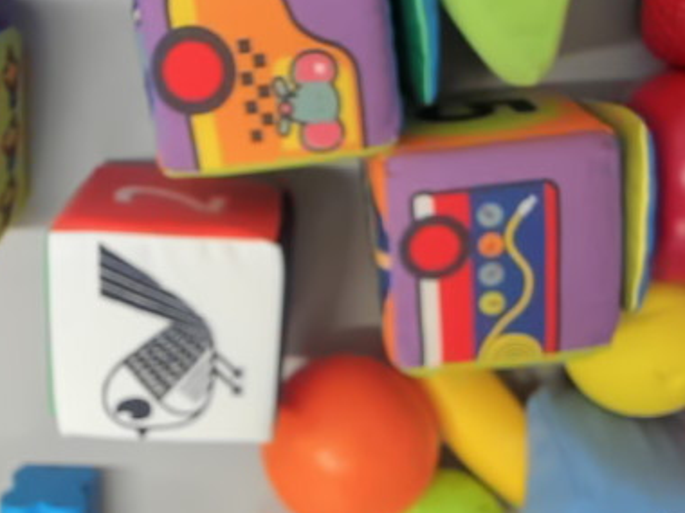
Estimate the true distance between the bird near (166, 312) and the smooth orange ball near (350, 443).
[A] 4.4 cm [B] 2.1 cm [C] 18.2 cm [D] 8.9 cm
[D]
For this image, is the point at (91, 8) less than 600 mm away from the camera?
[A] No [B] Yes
[B]
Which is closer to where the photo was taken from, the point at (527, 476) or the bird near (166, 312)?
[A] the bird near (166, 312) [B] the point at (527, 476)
[A]
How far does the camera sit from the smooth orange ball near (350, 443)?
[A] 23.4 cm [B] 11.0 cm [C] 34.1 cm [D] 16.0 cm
[C]
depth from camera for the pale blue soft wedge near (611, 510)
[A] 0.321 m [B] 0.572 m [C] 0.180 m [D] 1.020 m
[A]
